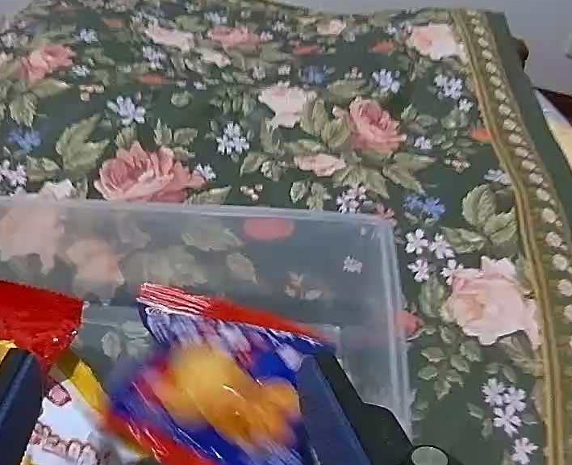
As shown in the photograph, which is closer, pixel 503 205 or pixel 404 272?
pixel 404 272

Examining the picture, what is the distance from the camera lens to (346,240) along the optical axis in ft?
0.64

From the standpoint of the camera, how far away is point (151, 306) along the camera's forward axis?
170 millimetres

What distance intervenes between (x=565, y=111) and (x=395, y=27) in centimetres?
132.6

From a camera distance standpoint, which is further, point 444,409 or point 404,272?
point 404,272

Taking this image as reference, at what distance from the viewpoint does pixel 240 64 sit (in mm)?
430

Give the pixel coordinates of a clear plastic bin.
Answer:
(376, 270)

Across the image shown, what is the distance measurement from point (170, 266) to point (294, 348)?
0.221 ft

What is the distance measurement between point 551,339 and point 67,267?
246 millimetres

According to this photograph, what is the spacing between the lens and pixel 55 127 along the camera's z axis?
0.29 m

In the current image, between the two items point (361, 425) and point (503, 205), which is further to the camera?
point (503, 205)

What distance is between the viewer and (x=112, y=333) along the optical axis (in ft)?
0.74

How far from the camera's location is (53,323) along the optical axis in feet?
0.57

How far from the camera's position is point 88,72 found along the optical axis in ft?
1.09

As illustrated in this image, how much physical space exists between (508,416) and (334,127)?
0.22 m

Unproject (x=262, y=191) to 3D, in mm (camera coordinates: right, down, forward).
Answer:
(-13, -23, 284)

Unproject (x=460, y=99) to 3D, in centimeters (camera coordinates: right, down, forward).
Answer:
(14.5, -10.5, 37.9)

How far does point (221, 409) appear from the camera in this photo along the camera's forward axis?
152 mm
